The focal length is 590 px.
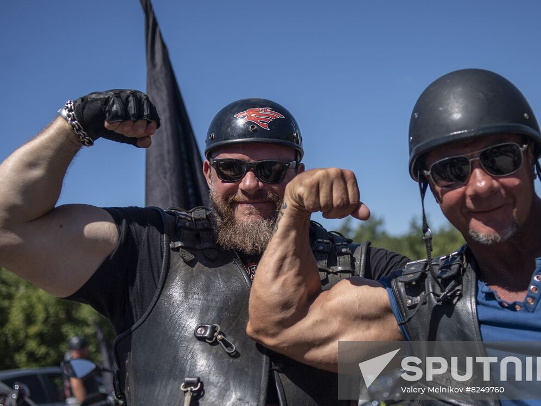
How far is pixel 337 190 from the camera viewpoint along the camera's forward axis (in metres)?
2.10

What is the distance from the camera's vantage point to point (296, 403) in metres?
2.37

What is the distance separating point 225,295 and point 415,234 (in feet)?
89.9

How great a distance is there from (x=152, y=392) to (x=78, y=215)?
78 centimetres

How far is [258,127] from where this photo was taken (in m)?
2.86

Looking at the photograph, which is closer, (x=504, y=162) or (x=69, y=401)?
(x=504, y=162)

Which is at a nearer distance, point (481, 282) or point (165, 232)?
point (481, 282)

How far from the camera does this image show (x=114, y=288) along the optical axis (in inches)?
99.9

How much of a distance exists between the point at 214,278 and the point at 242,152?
25.5 inches

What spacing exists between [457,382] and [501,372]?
6.2 inches

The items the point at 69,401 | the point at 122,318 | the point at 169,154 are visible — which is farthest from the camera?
the point at 69,401

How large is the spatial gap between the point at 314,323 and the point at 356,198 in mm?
566

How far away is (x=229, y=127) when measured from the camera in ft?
9.46

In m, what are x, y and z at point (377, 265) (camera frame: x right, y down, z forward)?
(0.52, 0.30, 2.84)

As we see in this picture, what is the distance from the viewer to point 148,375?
7.90 feet

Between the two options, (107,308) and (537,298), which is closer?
(537,298)

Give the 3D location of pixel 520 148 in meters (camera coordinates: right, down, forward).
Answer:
(0.94, -0.21, 2.17)

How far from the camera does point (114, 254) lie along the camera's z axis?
98.4 inches

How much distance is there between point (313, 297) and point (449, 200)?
2.22ft

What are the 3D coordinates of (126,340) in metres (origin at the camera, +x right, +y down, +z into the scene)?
(-0.59, 0.57, 2.50)

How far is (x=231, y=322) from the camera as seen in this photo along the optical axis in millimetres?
2489

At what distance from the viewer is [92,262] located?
2477 mm

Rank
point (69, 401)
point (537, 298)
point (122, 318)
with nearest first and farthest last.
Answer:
1. point (537, 298)
2. point (122, 318)
3. point (69, 401)
